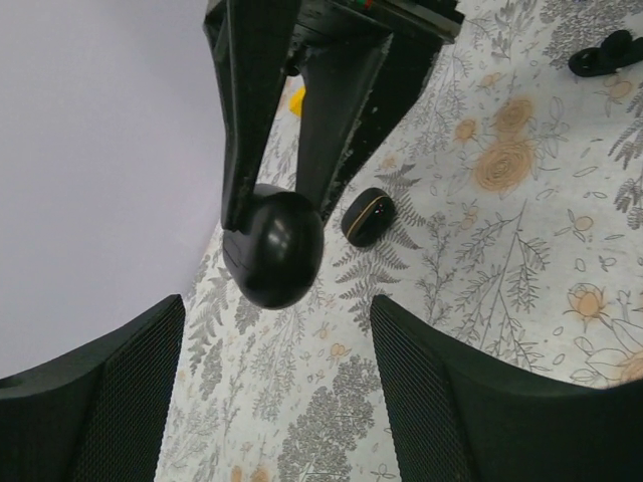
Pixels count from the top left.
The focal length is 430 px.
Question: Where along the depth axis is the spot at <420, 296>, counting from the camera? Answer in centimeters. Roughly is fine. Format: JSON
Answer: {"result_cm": 33}

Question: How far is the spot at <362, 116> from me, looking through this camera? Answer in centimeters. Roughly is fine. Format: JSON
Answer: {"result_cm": 15}

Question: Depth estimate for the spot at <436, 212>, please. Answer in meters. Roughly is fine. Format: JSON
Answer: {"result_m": 0.35}

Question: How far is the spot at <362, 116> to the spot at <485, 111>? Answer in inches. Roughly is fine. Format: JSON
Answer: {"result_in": 10}

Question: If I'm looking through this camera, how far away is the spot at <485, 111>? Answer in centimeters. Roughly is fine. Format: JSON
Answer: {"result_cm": 35}

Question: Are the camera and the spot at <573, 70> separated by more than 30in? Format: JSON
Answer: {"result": false}

